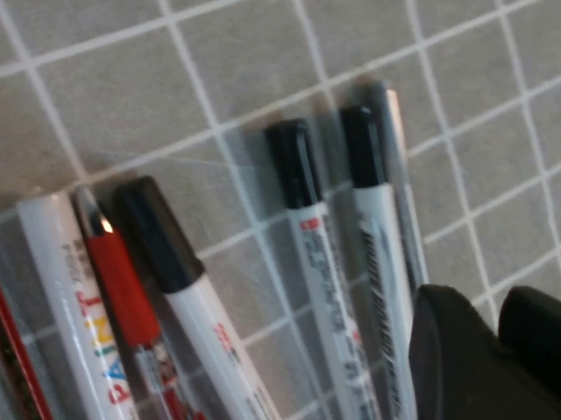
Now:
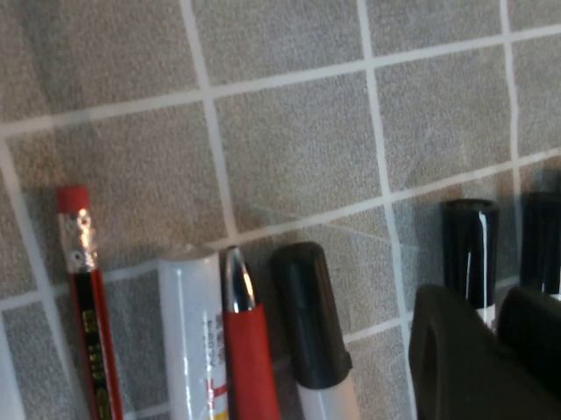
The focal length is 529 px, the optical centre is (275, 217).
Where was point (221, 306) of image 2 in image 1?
[80, 234]
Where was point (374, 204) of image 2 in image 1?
[206, 135]
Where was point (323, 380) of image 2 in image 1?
[179, 283]
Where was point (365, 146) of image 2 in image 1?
[184, 88]
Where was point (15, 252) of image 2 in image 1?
out of view
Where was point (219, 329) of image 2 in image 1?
[80, 252]
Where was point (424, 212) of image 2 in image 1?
[253, 136]
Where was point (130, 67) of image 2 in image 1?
out of view
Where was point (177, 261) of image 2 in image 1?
[26, 200]
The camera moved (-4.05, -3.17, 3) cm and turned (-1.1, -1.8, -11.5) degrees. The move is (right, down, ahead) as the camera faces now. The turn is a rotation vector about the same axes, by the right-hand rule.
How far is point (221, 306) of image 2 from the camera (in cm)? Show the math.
Same point in image 1: (80, 234)
Lens distortion: small
With the camera's turn undone = (80, 234) rotated by (1.1, 1.8, 11.5) degrees = (100, 187)
Disparity in x = 100 − 221 = -121 px
Pixels from centre = 100 − 275 = -175 px
Depth = (focal length × move right − pixels from centre × move ahead) ÷ disparity = (529 × (-4.05) − (-175) × 3) ÷ (-121) = (-2142.45 − (-525)) ÷ (-121) = -1617.45 ÷ (-121) = 13.4 cm
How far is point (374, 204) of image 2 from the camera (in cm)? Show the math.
Same point in image 1: (206, 135)
Lens distortion: small
With the camera's turn undone = (206, 135) rotated by (1.1, 1.8, 11.5) degrees = (241, 114)
Disparity in x = 241 − 374 = -133 px
Pixels from centre = 241 − 275 = -34 px
Depth = (focal length × move right − pixels from centre × move ahead) ÷ disparity = (529 × (-4.05) − (-34) × 3) ÷ (-133) = (-2142.45 − (-102)) ÷ (-133) = -2040.45 ÷ (-133) = 15.3 cm
